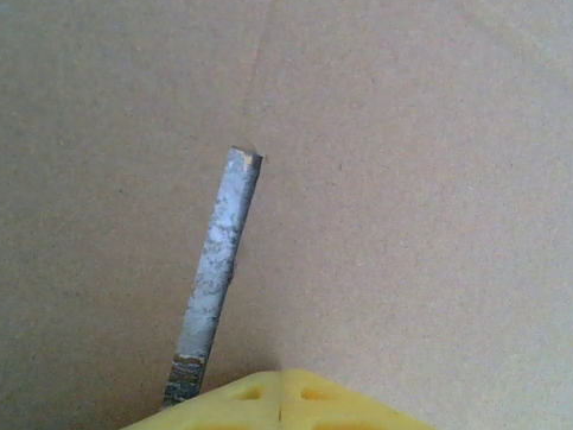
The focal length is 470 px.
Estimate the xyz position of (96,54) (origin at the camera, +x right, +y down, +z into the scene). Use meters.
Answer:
(-0.029, -0.024, 0.069)

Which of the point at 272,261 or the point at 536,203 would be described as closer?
the point at 272,261

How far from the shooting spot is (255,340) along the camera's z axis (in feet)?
0.305

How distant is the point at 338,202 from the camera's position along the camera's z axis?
3.92 inches

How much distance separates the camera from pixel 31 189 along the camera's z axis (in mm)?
67

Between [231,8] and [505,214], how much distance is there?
96mm

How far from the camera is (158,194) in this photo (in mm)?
78

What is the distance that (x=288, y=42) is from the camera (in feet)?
0.285

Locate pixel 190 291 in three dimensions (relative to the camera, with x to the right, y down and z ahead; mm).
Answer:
(-17, 14, 84)

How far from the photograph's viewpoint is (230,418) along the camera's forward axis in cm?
7.1

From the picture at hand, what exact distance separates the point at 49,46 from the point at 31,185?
20 millimetres

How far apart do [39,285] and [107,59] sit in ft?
0.118

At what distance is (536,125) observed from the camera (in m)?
0.136

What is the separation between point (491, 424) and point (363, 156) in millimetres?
104

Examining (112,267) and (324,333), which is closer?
(112,267)

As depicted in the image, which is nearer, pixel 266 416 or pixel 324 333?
pixel 266 416

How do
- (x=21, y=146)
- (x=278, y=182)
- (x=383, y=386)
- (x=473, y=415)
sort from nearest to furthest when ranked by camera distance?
(x=21, y=146) < (x=278, y=182) < (x=383, y=386) < (x=473, y=415)

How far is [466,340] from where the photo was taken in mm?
133

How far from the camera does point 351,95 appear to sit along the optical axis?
97 millimetres

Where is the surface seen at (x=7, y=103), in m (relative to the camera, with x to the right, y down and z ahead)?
(-0.039, -0.016, 0.064)

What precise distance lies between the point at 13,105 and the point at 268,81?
0.042 m

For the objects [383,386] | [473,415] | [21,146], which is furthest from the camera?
[473,415]

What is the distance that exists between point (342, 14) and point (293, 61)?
0.015 m
